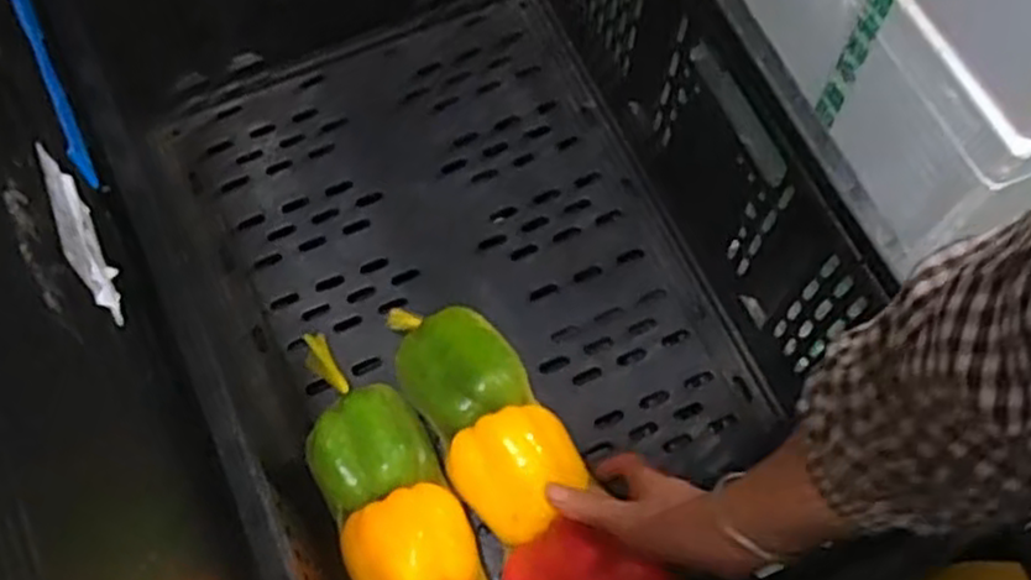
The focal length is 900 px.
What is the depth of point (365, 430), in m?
0.62
